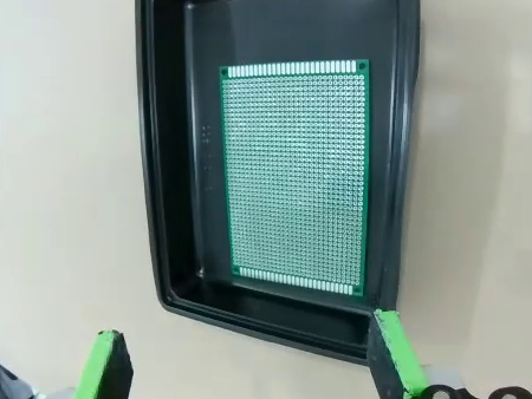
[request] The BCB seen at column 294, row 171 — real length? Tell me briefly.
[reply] The longest measurement of the BCB seen at column 294, row 171 is around 12.0 centimetres.
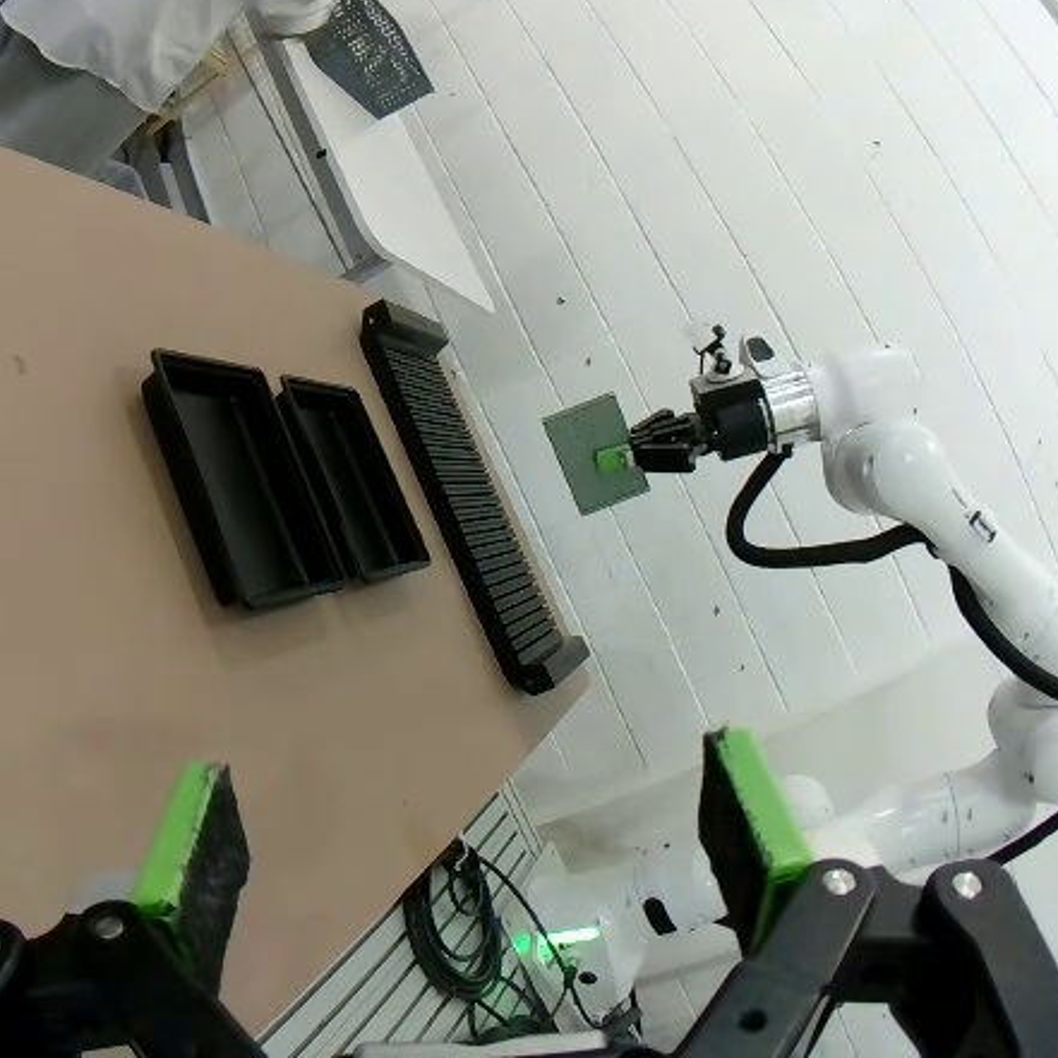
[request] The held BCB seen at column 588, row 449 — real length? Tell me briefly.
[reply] The longest measurement of the held BCB seen at column 588, row 449 is around 11.0 centimetres.
